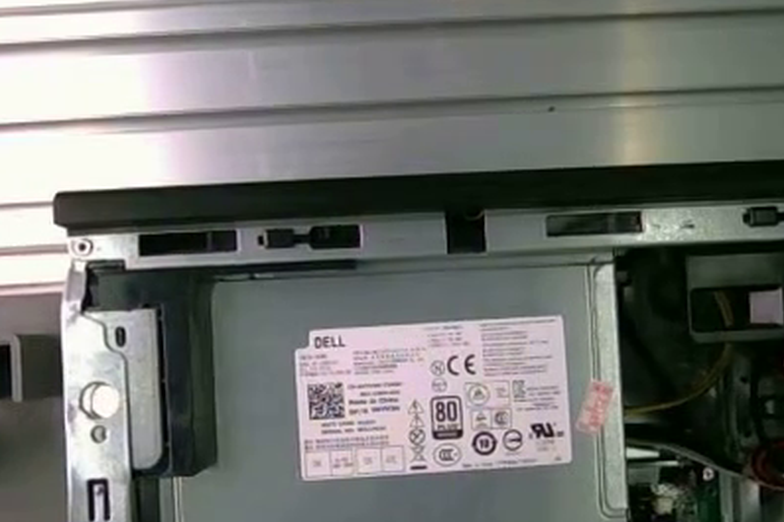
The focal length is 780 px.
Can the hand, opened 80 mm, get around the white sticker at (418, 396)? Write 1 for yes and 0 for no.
1

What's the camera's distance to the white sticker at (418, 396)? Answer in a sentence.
I'd estimate 222 mm.

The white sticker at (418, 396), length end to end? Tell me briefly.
Around 77 mm long.

